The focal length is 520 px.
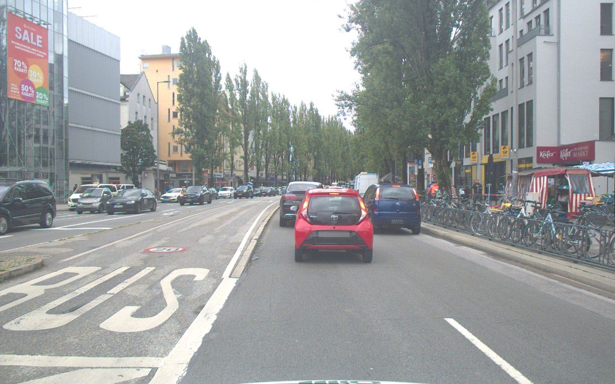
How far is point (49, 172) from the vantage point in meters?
47.6

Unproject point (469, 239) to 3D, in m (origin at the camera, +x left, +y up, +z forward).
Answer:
(-4.35, -1.34, 14.38)

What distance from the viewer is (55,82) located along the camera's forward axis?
159ft

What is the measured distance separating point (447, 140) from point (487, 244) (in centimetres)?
2297

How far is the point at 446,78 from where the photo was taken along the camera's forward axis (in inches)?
1275

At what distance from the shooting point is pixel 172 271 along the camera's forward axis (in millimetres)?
9143

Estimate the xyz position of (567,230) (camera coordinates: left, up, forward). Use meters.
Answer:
(-5.20, -0.82, 10.56)

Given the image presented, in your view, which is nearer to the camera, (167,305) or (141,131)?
(167,305)

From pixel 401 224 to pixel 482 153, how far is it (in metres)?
39.2

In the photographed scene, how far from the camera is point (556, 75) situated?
1578 inches

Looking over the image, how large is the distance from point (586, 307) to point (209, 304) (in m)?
4.94

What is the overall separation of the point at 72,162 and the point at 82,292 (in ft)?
187

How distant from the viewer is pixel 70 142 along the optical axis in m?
59.0

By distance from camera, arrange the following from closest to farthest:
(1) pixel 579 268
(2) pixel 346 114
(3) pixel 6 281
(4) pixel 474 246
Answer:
(3) pixel 6 281 → (1) pixel 579 268 → (4) pixel 474 246 → (2) pixel 346 114

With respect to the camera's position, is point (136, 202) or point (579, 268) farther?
point (136, 202)

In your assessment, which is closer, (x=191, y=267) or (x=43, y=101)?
(x=191, y=267)

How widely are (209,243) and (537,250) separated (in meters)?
7.96

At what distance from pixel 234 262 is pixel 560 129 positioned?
3672 cm

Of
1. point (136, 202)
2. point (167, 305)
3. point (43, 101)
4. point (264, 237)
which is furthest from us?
point (43, 101)

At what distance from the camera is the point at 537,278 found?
8.80 metres

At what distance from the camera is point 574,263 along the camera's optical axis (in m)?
9.93

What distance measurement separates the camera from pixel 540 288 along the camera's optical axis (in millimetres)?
7984

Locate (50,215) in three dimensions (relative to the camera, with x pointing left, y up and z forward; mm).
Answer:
(9917, -948, 19586)
